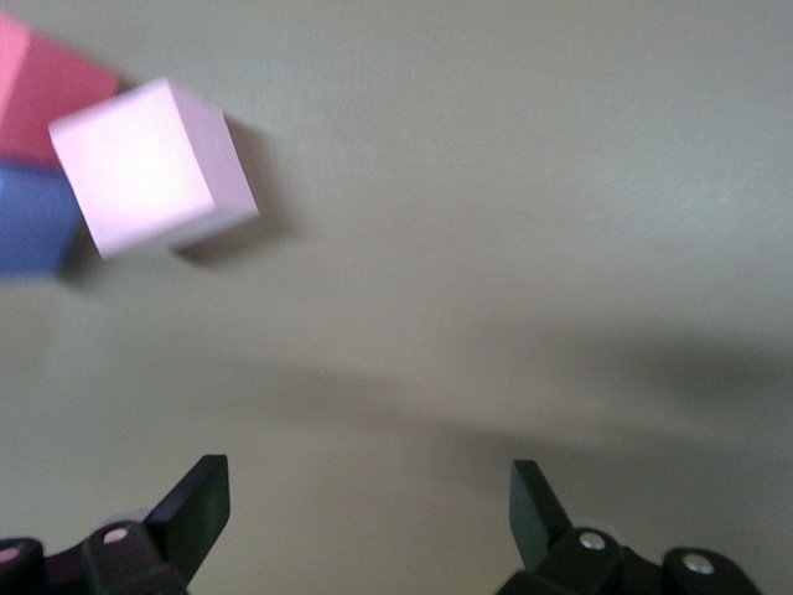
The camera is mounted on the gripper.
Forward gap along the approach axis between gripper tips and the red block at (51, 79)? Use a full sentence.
Moving straight along its axis, the tool tip reaches the level of the red block at (51, 79) after 3.5 inches.
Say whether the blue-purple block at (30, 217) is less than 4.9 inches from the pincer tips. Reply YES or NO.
NO
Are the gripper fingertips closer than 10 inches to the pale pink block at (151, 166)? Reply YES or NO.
YES
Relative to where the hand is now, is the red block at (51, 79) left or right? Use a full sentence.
With respect to the fingers, the red block at (51, 79) is located on the left.
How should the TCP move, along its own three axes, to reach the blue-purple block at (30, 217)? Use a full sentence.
In the gripper's frame, the offset from the fingertips to the blue-purple block at (30, 217) is 7.5 inches left, 3.9 inches up and 4.1 inches forward.
